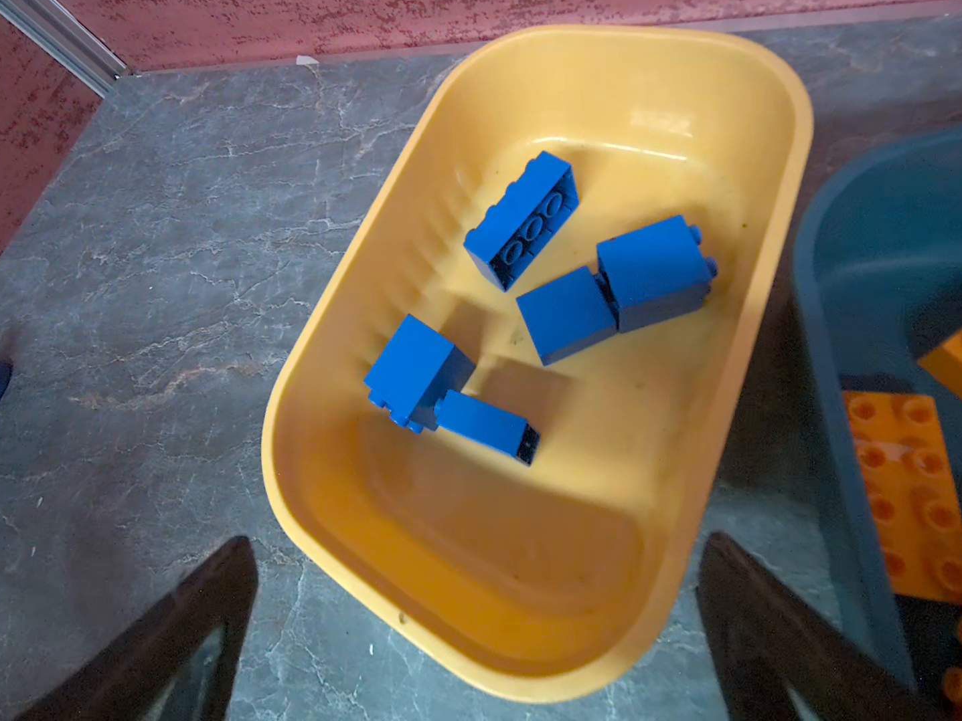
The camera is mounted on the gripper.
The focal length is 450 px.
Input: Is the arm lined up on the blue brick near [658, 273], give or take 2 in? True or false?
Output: false
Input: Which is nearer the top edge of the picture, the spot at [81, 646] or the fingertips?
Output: the fingertips
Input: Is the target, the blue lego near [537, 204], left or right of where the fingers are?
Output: right
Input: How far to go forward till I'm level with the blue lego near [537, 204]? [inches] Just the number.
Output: 6.3
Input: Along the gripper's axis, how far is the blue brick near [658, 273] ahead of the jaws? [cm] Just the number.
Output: 11.5
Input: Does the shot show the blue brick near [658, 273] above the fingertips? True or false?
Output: true
